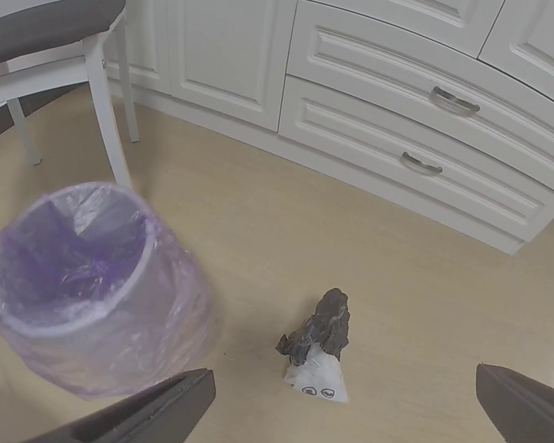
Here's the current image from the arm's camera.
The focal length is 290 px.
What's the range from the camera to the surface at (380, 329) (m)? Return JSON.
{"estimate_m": 0.524}

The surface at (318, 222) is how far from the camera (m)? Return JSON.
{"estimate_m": 0.707}

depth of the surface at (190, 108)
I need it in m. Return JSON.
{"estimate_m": 0.918}

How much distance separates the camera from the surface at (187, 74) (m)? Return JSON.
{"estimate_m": 0.822}

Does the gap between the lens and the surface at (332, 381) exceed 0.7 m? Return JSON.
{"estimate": false}

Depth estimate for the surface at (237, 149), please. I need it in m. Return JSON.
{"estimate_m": 0.881}

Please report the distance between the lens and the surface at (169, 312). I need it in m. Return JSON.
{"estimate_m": 0.338}

